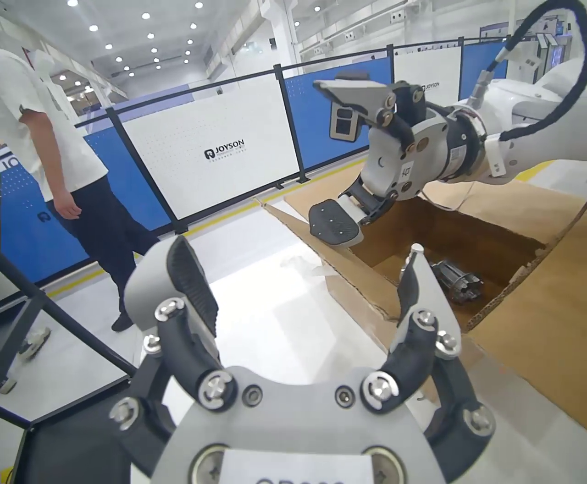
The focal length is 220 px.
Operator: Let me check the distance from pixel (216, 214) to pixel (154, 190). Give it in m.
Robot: 0.634 m
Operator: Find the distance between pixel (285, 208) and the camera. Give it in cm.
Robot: 218.0 cm
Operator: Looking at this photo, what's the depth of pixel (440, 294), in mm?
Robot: 98 mm
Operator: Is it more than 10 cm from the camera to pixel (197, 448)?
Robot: no
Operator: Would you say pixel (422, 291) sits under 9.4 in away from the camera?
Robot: yes
